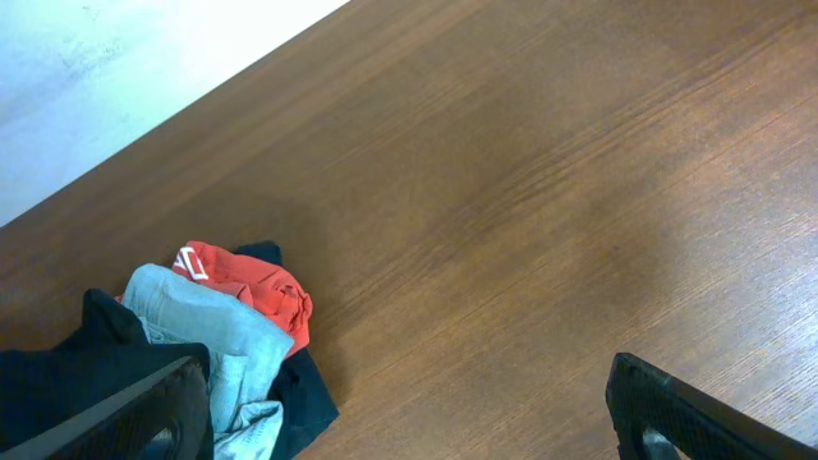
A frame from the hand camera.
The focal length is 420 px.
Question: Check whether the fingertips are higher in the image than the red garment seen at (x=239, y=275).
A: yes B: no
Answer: B

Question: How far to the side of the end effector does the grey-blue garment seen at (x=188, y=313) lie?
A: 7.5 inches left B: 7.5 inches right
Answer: A

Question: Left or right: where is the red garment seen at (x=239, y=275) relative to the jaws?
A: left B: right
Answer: A

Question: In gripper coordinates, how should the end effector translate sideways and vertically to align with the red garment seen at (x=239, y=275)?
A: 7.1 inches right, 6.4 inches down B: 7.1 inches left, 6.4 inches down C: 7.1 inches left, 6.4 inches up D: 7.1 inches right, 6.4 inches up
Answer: B

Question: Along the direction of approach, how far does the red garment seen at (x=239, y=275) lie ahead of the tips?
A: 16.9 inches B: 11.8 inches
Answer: B

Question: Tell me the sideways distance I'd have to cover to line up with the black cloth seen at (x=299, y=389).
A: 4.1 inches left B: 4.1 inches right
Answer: A

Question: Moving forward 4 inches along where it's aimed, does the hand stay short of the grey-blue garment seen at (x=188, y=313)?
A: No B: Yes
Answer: B

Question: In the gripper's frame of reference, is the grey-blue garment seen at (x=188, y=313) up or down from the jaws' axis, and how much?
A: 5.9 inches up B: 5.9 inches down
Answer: B

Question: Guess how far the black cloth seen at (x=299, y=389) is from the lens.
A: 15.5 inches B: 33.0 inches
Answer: A

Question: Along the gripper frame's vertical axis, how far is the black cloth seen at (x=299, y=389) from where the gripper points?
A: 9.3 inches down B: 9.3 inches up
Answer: A

